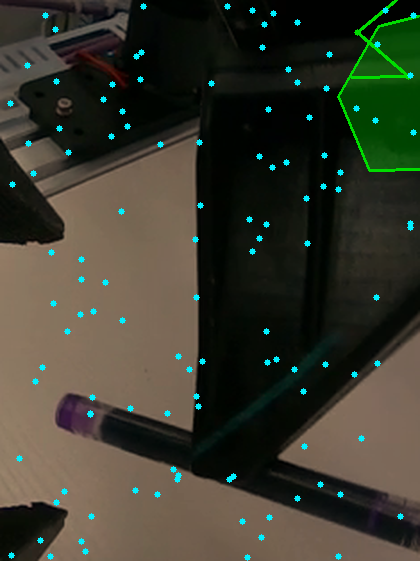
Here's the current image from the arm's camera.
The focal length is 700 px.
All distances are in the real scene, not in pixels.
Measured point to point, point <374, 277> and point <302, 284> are 14 mm apart.
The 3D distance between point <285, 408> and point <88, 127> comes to 331 mm.
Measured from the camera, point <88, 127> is 440 mm away.
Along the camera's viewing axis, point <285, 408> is 145 mm out.
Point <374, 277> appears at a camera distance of 144 mm.
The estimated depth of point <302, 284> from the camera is 148 mm.
